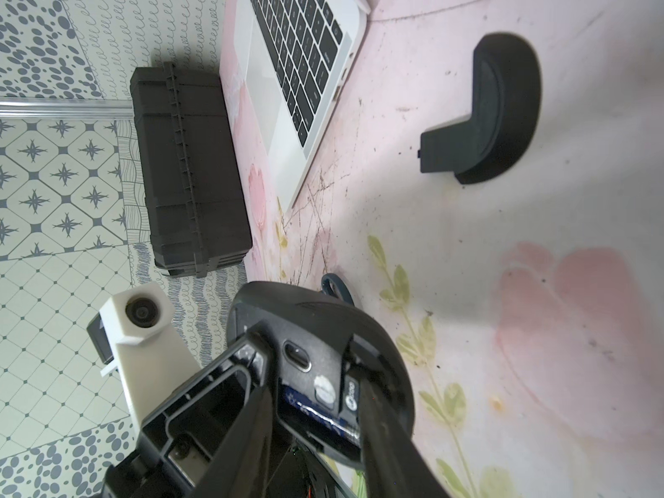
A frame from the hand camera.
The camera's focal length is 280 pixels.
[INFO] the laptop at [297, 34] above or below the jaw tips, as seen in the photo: above
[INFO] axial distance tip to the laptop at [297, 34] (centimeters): 24
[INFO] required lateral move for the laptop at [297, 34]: left
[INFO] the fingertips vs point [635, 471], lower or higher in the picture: higher
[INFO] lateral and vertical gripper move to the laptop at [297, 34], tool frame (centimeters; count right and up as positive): (-2, 13)
